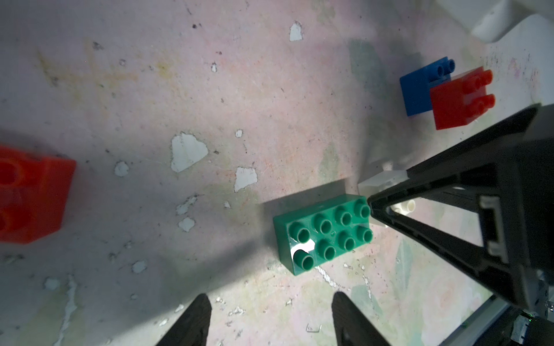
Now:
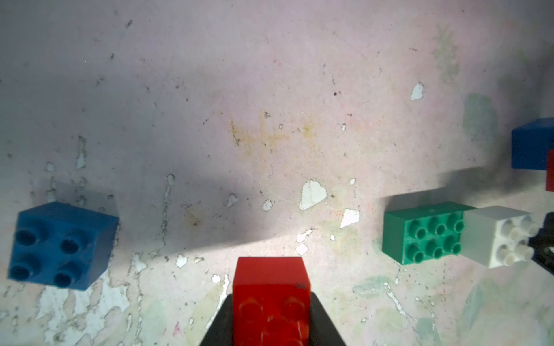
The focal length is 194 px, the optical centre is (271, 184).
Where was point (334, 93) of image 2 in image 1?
[193, 26]
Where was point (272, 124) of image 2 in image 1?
[108, 58]
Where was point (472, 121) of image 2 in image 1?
[359, 67]
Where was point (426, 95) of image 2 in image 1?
[306, 36]
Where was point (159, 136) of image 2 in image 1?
out of view
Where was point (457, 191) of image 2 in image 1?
[362, 141]
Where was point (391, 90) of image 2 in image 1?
[266, 28]
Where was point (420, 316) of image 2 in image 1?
[353, 285]
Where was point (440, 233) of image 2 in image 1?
moved
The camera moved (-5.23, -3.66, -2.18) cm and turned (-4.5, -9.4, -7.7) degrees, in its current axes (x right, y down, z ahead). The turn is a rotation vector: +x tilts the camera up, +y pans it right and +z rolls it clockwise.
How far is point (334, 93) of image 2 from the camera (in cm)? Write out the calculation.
In image 1: (193, 26)
Lens distortion: small, but non-square pixels can throw off triangulation
Depth by eye ≈ 12.2 cm
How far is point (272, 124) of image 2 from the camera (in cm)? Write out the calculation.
In image 1: (108, 58)
Lens distortion: small, but non-square pixels can throw off triangulation
Depth by eye ≈ 11.7 cm
